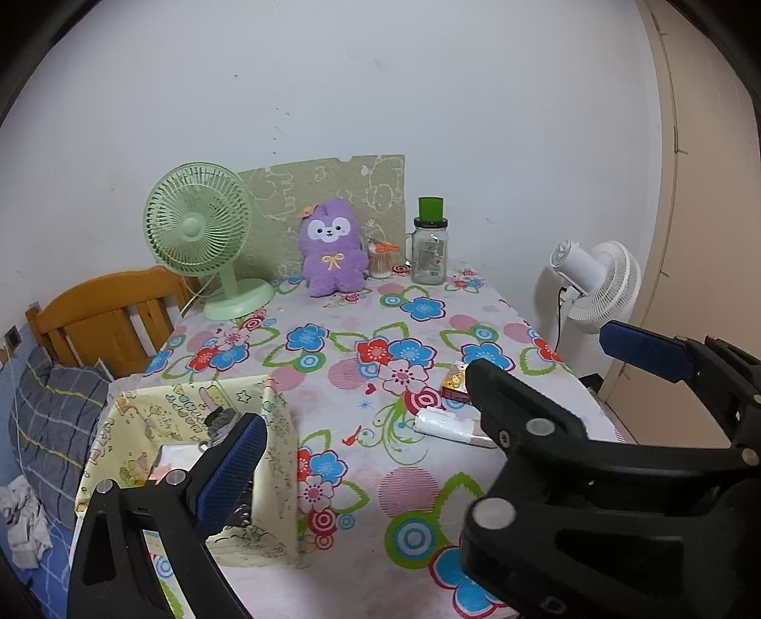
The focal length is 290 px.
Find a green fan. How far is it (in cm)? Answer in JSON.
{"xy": [199, 209], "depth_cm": 39.3}
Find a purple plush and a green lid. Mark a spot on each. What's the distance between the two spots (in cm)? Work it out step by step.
Purple plush: pixel (328, 235), depth ≈ 58.7 cm
Green lid: pixel (432, 207), depth ≈ 55.2 cm
Offset in the image plane ≈ 21.9 cm
Depth offset = 58.7 - 55.2 = 3.5 cm
Total distance = √(offset in the image plane² + depth offset²) = √(21.9² + 3.5²) = 22.2 cm
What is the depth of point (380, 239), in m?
0.713
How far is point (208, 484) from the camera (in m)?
0.067
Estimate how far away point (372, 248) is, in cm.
64.9
